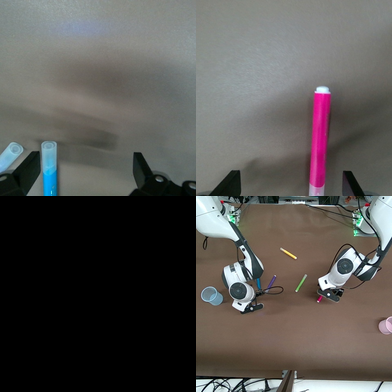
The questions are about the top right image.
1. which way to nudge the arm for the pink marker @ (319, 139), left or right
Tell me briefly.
With respect to the fingers, the pink marker @ (319, 139) is located on the right.
